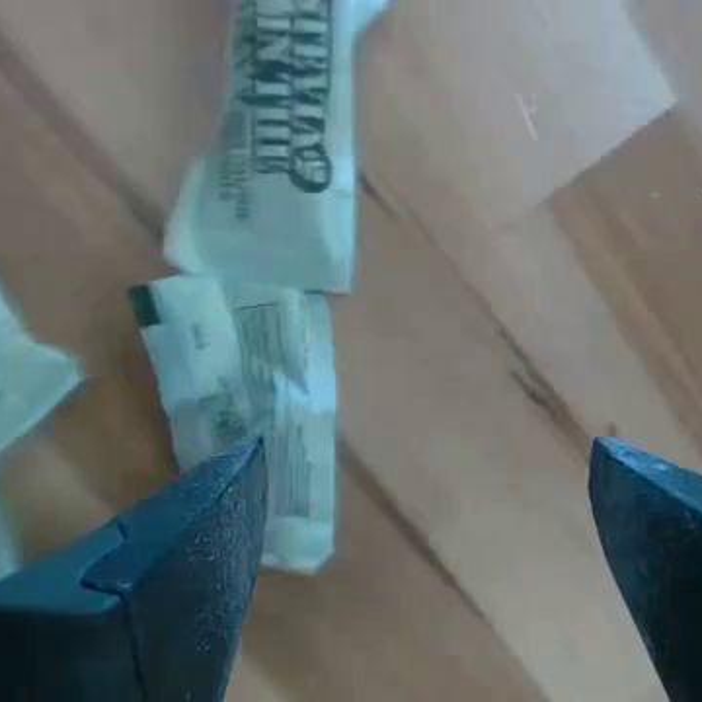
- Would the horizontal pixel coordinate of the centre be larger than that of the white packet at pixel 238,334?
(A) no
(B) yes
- (B) yes
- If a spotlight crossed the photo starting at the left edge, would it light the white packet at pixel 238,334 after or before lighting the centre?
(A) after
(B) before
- (B) before
